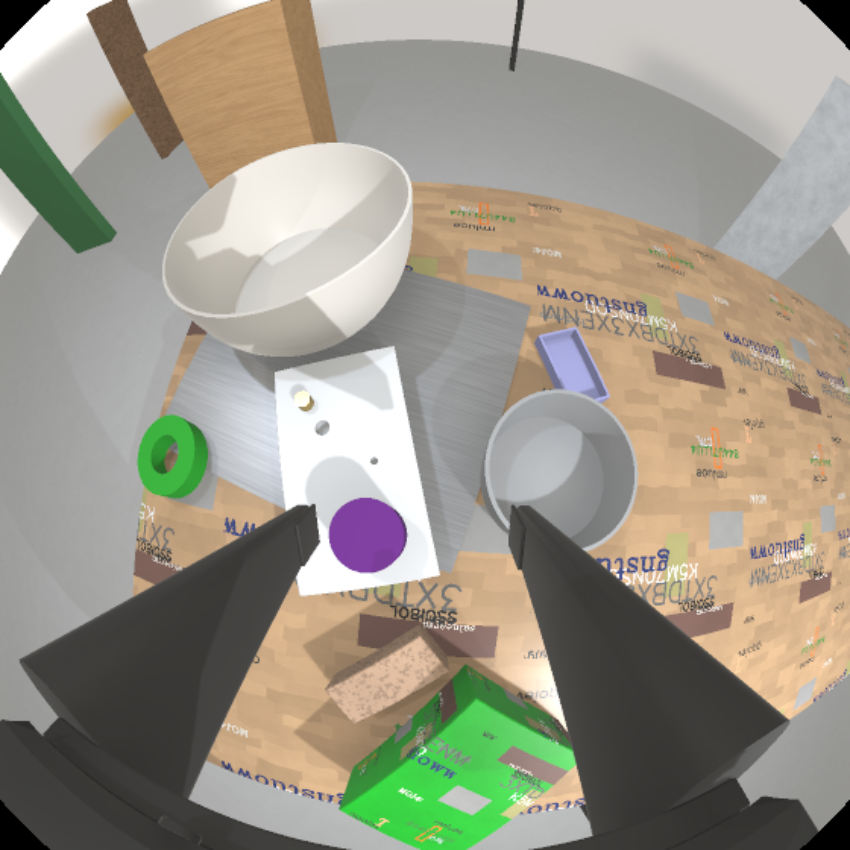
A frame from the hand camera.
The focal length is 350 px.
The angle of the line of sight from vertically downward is 17°.
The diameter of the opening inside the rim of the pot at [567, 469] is 96 millimeters.
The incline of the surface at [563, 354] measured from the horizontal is 0°.
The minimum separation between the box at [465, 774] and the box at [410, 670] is 14 millimeters.
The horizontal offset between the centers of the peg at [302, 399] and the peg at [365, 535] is 96 millimeters.
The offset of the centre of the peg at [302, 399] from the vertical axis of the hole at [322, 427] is 21 millimeters.
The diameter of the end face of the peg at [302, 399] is 11 millimeters.
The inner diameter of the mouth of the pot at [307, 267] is 189 millimeters.
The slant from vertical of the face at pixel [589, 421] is 5°.
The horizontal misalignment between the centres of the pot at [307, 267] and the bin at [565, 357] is 239 millimeters.
